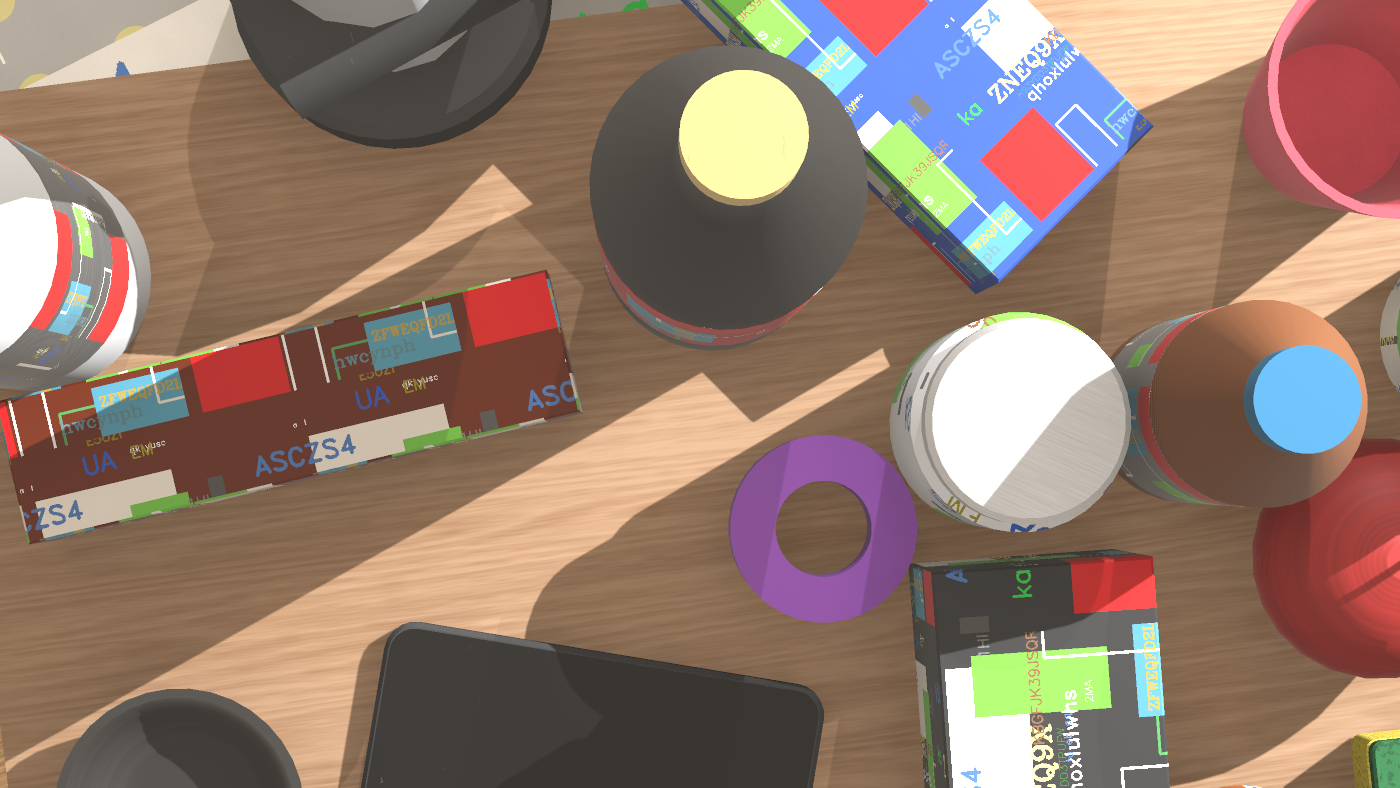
How far away from the viewer does the bottle seen at x=1241, y=406 sit?
=> 78.9 cm.
What's the depth to the jar seen at x=1011, y=423?
=> 84.5 cm.
Estimate how far from the lens the spot at x=1328, y=145 is.
=> 94.5 cm.
i need the depth for the box seen at x=288, y=407
=> 90.3 cm.
Estimate the distance that separates the spot at x=1109, y=665 and the spot at x=785, y=714.
=> 12.1 cm.
